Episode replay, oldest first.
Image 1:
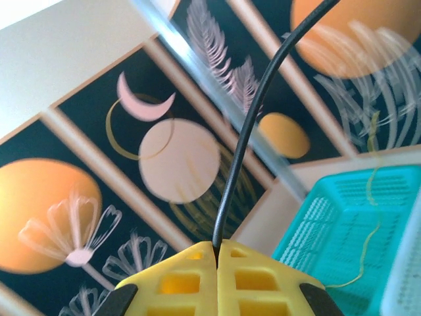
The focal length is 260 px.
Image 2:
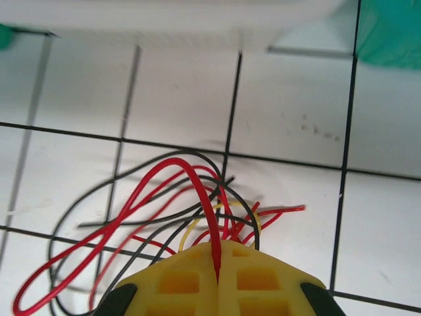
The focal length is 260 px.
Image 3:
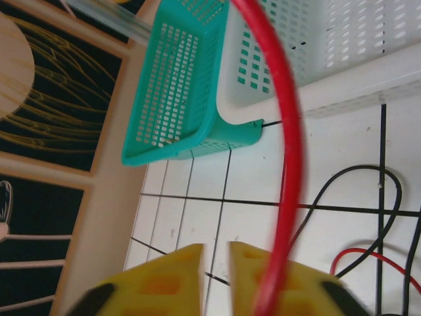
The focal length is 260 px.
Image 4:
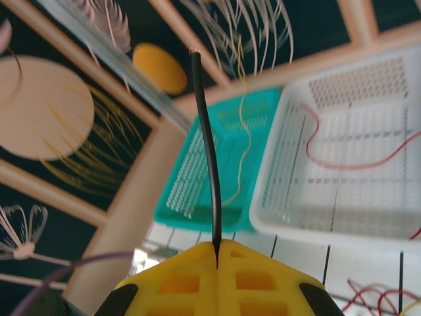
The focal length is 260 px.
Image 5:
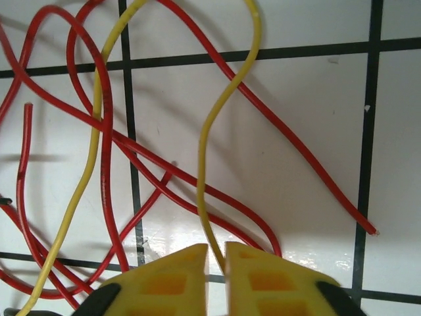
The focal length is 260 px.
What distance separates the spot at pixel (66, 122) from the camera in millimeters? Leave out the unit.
127

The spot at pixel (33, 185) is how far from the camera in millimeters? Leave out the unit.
137

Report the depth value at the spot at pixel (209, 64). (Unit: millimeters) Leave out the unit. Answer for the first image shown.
812

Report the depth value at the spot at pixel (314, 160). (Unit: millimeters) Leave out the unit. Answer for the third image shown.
264

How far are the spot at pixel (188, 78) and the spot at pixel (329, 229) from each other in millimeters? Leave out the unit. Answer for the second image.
180

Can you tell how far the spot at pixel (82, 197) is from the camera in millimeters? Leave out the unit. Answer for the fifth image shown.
132

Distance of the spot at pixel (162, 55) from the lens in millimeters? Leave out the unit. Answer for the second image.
248

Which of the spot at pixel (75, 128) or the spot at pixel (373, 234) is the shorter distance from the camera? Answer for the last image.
spot at pixel (373, 234)

